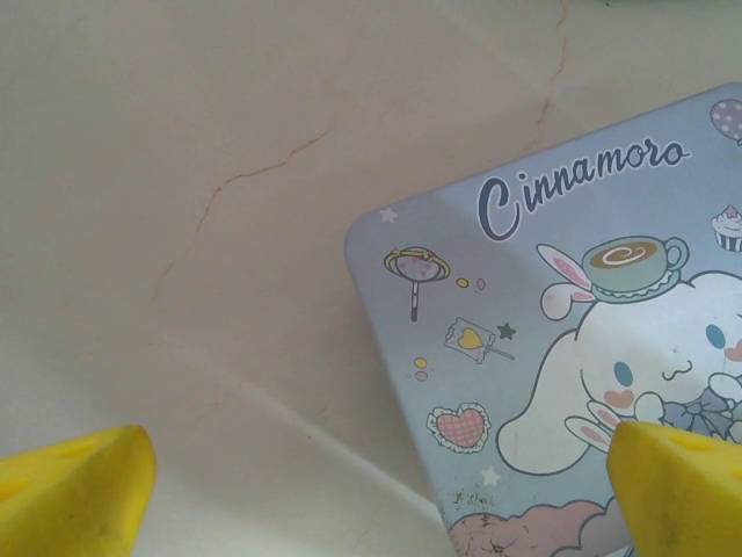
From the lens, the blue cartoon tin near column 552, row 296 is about 157 millimeters away.
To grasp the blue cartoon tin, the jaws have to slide right.
